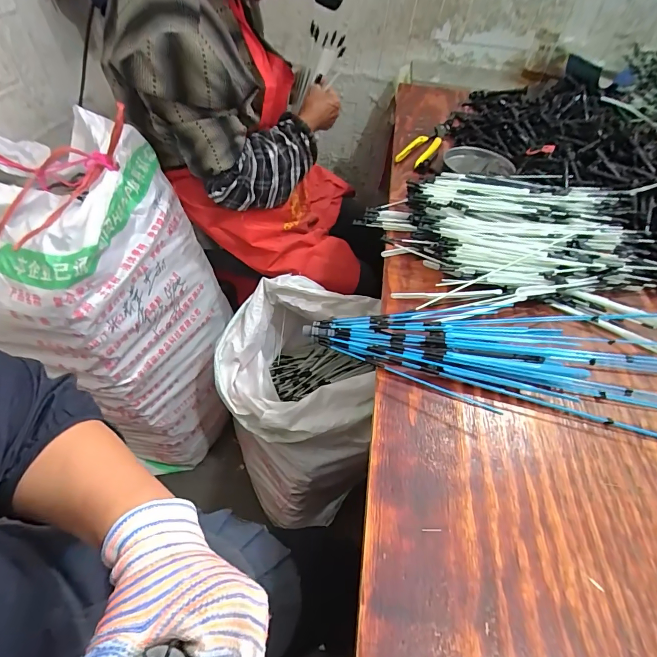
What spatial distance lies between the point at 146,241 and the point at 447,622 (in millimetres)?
668

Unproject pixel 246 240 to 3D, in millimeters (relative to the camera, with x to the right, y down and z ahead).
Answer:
(-173, -185, 810)

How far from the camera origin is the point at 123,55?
550 millimetres

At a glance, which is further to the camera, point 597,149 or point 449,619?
point 597,149

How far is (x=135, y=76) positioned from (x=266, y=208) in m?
0.310

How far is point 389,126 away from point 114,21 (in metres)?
0.817

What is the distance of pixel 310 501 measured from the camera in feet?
2.797

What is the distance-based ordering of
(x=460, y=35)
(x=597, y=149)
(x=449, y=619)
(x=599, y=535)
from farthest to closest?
(x=460, y=35)
(x=597, y=149)
(x=599, y=535)
(x=449, y=619)

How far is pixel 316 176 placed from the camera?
39.54 inches

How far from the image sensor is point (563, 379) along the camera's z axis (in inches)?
16.16

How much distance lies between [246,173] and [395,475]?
0.577 metres

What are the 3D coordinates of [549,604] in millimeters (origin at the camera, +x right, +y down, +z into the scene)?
(171, 214, 299)

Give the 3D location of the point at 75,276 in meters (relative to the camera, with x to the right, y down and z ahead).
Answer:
(-0.347, -0.071, 0.529)

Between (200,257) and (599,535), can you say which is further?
(200,257)

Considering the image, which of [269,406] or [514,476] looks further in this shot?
[269,406]

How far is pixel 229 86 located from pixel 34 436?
563 mm

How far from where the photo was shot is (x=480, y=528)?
13.04 inches

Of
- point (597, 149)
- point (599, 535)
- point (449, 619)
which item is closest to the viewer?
point (449, 619)

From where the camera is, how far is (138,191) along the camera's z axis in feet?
2.183

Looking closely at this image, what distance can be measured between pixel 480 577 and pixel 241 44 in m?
0.780

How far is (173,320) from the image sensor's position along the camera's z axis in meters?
0.770

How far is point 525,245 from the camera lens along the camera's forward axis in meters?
0.514

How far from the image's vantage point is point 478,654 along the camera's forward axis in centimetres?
27.7
